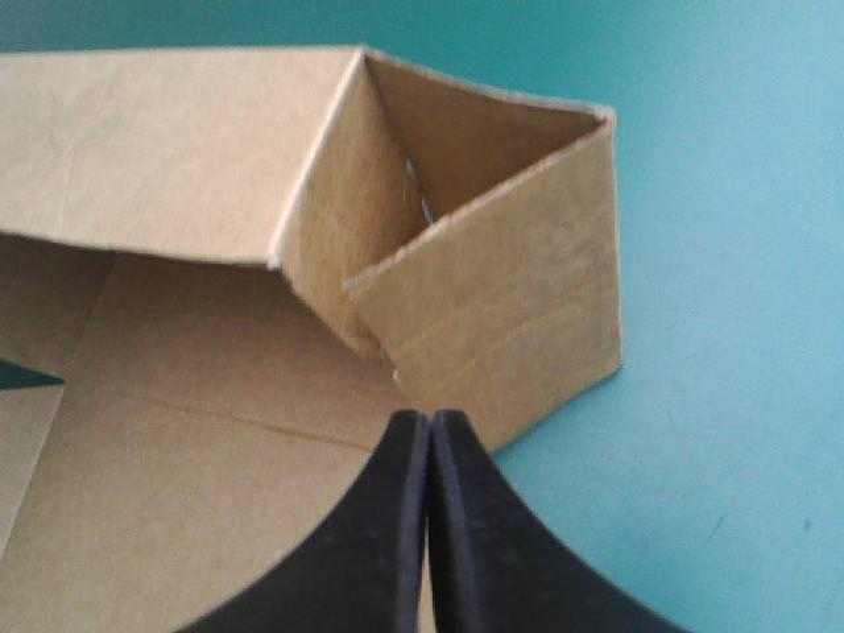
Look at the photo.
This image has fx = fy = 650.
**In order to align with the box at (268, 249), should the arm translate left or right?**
left

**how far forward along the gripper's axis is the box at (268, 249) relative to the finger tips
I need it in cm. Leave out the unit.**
10.7

